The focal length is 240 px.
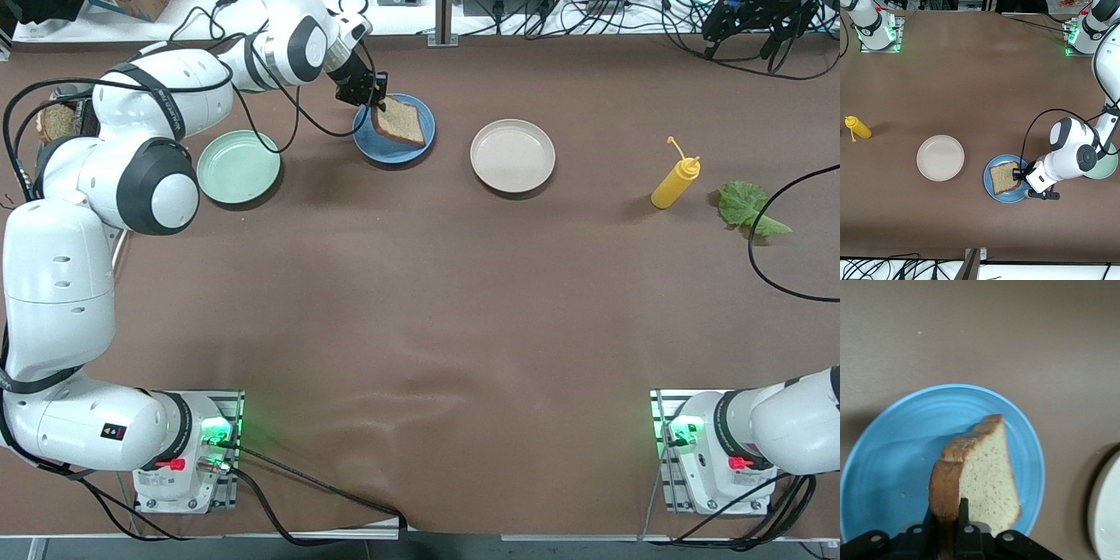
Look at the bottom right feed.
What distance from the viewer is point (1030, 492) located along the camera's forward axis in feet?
0.853

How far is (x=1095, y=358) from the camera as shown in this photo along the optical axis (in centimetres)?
32.6

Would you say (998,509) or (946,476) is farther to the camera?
(998,509)

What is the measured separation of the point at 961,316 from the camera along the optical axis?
23.4 centimetres

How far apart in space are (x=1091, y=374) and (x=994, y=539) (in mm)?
279

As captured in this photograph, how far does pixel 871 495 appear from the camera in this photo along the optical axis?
0.191 metres

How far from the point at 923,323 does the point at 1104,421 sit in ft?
0.909

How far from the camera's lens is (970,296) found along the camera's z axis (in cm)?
23.7

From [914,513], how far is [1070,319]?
28.7 centimetres

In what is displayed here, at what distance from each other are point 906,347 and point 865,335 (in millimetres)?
36

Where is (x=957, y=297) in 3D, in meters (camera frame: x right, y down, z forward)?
(-0.022, -0.120, 0.231)

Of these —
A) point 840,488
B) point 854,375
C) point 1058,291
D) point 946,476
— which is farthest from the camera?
point 1058,291

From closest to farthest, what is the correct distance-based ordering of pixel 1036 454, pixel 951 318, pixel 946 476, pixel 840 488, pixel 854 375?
pixel 946 476 < pixel 840 488 < pixel 854 375 < pixel 951 318 < pixel 1036 454

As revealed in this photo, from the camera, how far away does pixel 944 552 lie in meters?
0.125

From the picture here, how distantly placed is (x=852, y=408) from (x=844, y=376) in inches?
1.07

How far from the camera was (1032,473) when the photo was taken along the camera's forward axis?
0.260 metres

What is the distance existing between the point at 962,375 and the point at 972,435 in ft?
0.222

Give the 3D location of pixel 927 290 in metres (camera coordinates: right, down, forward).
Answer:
(-0.049, -0.121, 0.217)

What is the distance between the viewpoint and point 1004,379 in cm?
26.1

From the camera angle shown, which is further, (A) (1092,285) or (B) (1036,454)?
(A) (1092,285)

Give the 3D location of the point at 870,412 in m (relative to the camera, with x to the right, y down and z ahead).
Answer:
(-0.096, -0.006, 0.200)

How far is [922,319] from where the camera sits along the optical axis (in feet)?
0.709

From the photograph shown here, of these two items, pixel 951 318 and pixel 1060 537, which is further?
pixel 1060 537
